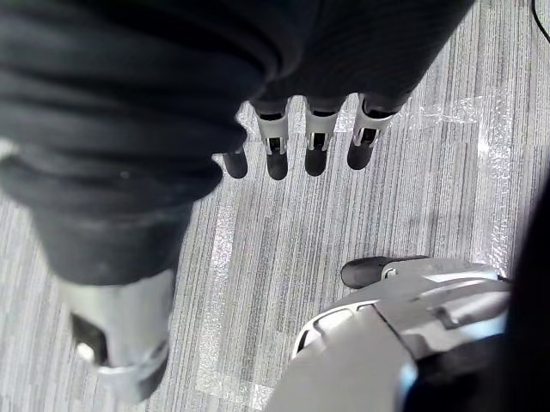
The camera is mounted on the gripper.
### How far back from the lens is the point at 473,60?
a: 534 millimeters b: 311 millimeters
a

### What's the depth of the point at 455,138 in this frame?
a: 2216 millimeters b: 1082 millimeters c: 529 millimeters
c

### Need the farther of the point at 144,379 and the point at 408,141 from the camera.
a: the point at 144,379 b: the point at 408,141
b

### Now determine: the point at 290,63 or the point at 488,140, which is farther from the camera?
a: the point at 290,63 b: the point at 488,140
b

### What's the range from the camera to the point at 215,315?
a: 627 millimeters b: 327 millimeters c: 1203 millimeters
a

